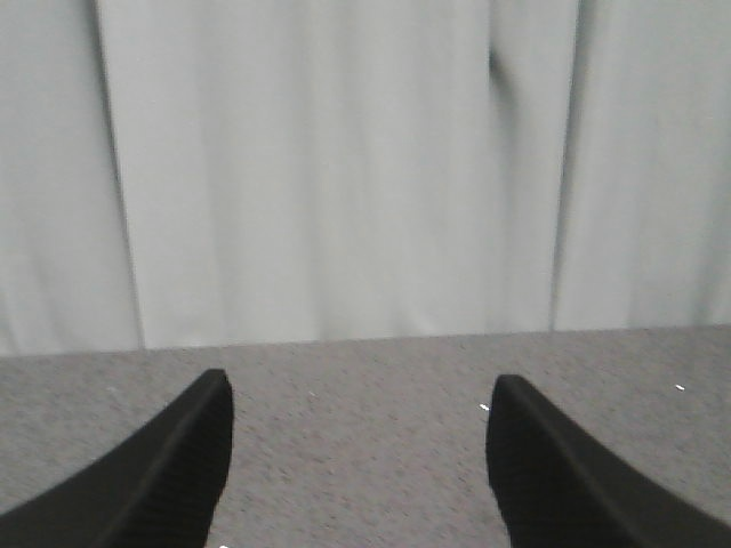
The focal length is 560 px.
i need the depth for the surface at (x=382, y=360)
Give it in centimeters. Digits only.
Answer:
57.1
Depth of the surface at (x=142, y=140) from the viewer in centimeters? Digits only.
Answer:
49.8
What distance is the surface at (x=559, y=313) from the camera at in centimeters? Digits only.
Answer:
61.7
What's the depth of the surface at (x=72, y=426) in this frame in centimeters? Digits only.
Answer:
47.4
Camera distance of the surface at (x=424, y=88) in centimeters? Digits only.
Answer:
50.8
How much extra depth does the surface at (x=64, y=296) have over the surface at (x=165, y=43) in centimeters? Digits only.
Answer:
7.9
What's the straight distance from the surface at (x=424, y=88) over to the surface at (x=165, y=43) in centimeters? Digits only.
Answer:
22.4
